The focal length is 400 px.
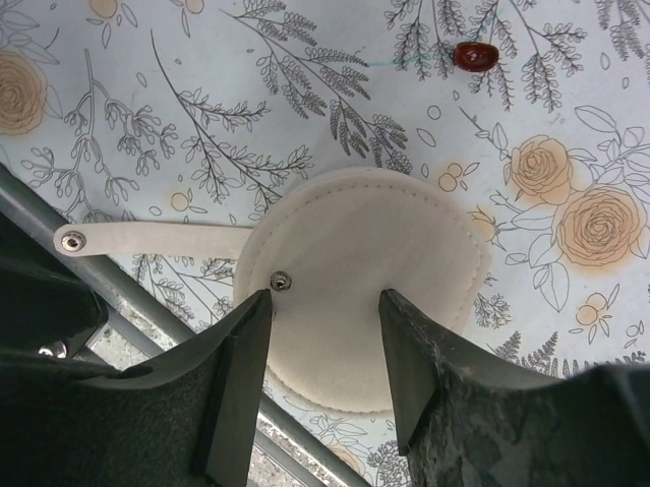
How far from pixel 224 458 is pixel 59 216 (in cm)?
17.8

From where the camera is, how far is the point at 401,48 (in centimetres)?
17.5

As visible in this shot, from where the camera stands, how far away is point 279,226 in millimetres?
143

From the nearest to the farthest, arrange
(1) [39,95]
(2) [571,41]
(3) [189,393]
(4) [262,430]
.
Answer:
(3) [189,393] < (2) [571,41] < (1) [39,95] < (4) [262,430]

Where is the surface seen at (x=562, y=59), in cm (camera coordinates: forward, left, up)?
(17.1, -10.3, 8.0)

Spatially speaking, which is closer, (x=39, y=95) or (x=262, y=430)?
(x=39, y=95)

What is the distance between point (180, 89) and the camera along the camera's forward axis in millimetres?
186

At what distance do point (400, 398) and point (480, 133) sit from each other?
0.415 feet

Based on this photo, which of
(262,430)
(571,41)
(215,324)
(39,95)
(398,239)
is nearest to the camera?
(215,324)

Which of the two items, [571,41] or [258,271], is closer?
[258,271]

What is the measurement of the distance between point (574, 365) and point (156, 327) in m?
0.220

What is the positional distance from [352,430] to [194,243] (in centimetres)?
13.3

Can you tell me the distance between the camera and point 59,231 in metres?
0.197

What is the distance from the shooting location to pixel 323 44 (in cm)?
17.7

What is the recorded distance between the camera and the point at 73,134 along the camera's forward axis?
0.639 feet

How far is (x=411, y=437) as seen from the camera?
9.7 centimetres

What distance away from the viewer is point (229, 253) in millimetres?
202

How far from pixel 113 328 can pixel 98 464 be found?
195mm

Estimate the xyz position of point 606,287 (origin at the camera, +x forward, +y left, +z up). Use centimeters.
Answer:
(19.1, -13.8, -2.1)

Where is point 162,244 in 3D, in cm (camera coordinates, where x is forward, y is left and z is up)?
(20.4, 8.3, -0.1)

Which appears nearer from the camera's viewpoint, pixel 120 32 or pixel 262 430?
pixel 120 32

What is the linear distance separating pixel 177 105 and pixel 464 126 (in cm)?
13.3

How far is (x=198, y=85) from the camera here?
0.608 ft
